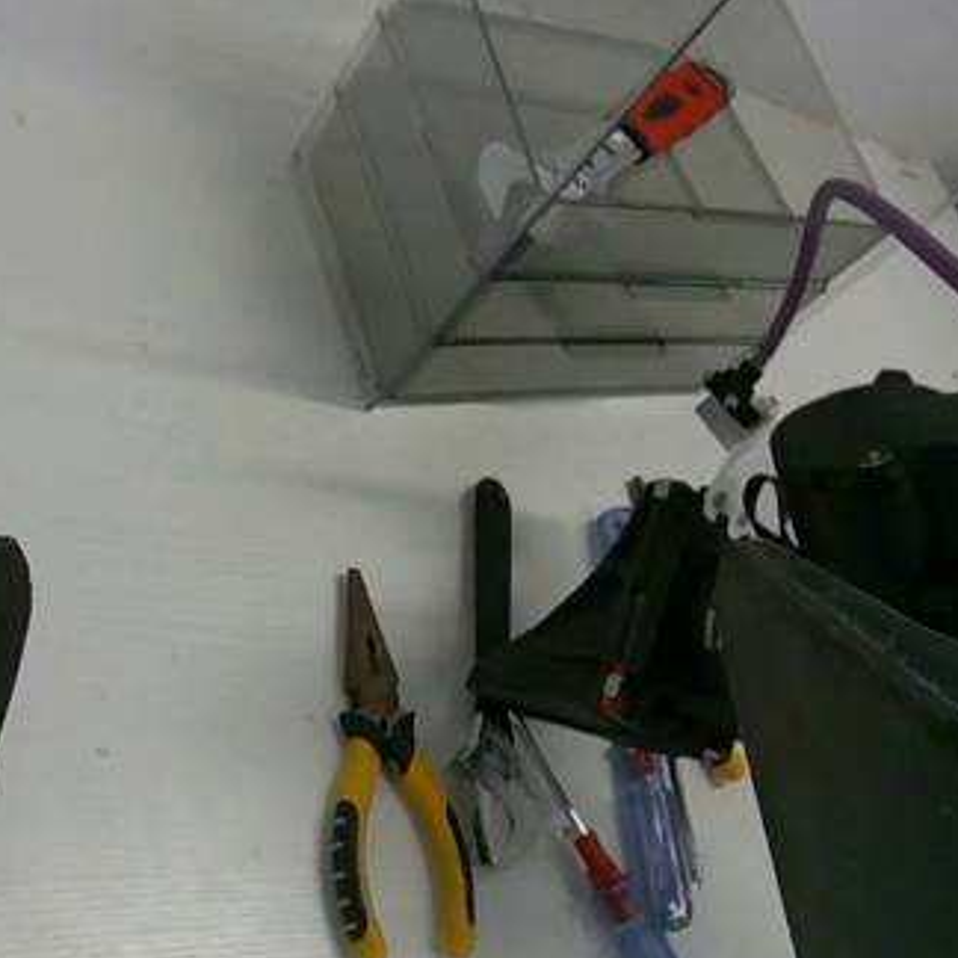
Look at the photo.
After turning the picture upside down, would the screwdriver @ <649, 956> end up nearer the bottom edge than the pliers @ <379, 734>?
1. no
2. yes
1. no
Which way should a wrist camera swing, left or right, to re-center its view from the screwdriver @ <649, 956> to the pliers @ <379, 734>?
1. right
2. left
2. left
Suppose someone rolled the screwdriver @ <649, 956> directly at the pliers @ <379, 734>. Would it head toward the right or left of the photo?
1. left
2. right
1. left
